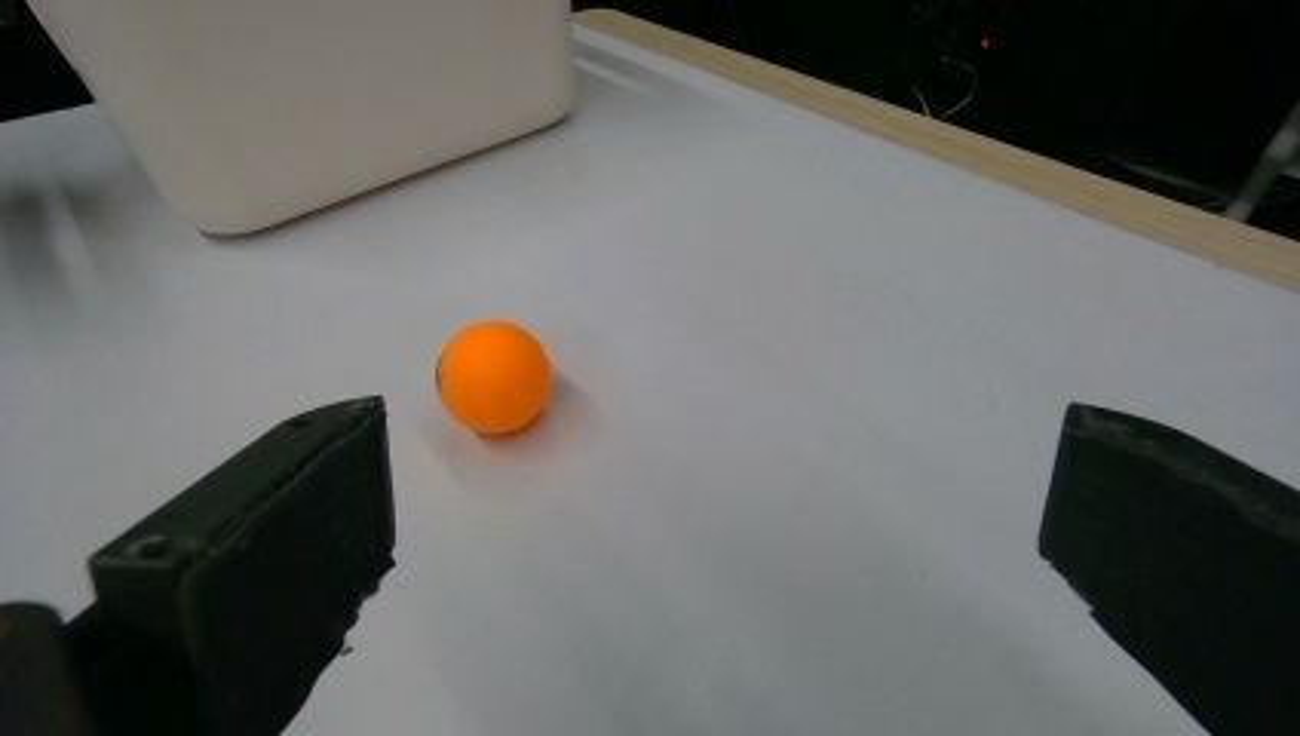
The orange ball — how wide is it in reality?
38 millimetres
